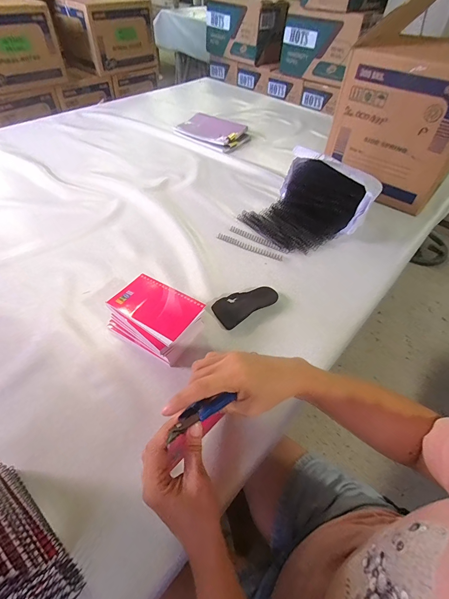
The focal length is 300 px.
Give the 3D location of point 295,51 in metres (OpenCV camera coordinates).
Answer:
(0.365, -1.280, 1.562)

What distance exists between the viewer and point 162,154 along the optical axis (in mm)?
885

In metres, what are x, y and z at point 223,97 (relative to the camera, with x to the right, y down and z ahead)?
(-0.005, -0.917, 1.368)

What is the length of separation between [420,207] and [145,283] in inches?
26.03

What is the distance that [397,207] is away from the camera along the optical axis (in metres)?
0.723

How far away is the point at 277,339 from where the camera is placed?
49.7 cm

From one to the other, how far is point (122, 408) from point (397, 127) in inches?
29.56

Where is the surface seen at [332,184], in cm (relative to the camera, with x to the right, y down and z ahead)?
(22.8, -24.4, 63.8)

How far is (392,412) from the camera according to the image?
0.334 meters

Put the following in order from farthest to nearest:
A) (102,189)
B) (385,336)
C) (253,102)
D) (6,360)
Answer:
(385,336) > (253,102) > (102,189) > (6,360)

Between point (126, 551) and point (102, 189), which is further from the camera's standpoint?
point (102, 189)

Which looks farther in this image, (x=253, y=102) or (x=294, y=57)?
(x=294, y=57)

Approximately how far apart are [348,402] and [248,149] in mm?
823

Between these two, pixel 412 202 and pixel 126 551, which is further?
pixel 412 202

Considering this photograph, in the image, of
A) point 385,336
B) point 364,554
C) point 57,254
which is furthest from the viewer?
point 385,336

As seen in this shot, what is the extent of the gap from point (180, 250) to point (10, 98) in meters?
1.357

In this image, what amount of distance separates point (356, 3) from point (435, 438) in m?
1.734

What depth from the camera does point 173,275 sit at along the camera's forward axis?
580mm

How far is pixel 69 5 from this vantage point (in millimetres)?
1388

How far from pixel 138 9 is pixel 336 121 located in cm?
141.8

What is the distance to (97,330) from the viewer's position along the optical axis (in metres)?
0.492

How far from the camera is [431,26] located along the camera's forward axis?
1092mm

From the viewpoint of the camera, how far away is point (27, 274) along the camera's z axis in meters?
0.577
